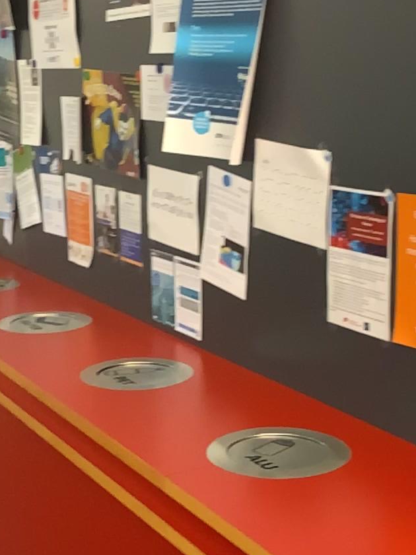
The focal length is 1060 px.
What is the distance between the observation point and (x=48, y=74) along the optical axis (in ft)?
11.6

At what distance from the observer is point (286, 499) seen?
182 centimetres

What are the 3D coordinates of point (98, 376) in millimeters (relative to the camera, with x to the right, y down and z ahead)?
(-262, 236, 2528)

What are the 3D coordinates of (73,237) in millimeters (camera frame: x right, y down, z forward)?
(-438, -130, 3451)

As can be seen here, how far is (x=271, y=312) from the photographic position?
2.46 meters

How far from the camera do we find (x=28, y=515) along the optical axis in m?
2.65

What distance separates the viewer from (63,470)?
7.82ft

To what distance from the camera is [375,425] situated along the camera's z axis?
214 centimetres

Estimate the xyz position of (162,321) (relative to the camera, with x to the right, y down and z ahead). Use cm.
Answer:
(-13, 12, 295)

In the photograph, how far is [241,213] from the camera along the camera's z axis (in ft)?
8.30

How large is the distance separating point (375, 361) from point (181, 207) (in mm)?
850

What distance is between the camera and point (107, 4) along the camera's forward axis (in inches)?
121

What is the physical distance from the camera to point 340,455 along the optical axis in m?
2.02
